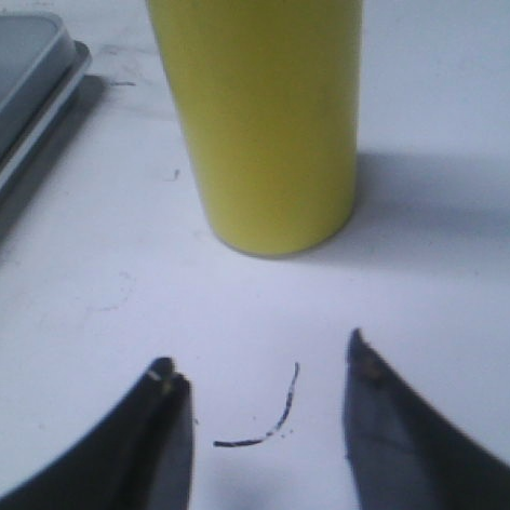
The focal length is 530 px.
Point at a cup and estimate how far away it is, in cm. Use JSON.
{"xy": [263, 70], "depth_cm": 14.7}
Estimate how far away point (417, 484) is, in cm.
7.8
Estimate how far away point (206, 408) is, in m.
0.165
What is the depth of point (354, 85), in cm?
17.3
